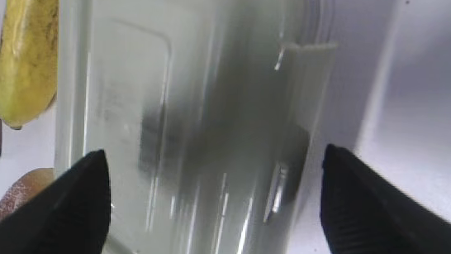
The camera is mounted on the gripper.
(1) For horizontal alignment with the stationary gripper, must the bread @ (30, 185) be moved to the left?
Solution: No
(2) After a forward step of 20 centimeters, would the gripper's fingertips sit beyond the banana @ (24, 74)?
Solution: Yes
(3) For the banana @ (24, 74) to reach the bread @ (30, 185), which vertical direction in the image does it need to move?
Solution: Down
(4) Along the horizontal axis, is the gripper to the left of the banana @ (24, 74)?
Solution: No
